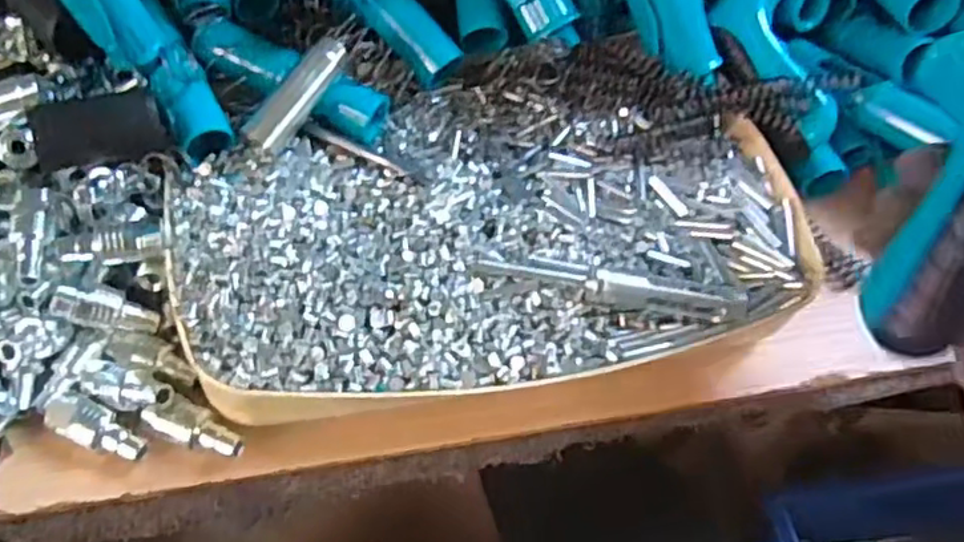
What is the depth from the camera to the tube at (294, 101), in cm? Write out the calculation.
Edge pixels: (341, 40), (253, 148)
Real span parallel to the image plane ≈ 7.6 cm
Span in pixels = √((341 - 253)² + (148 - 40)²) = 139 px
Focal length ≈ 760 px
Depth = focal length × real span / span in pixels = 760 × 7.6 / 139 = 41.6 cm
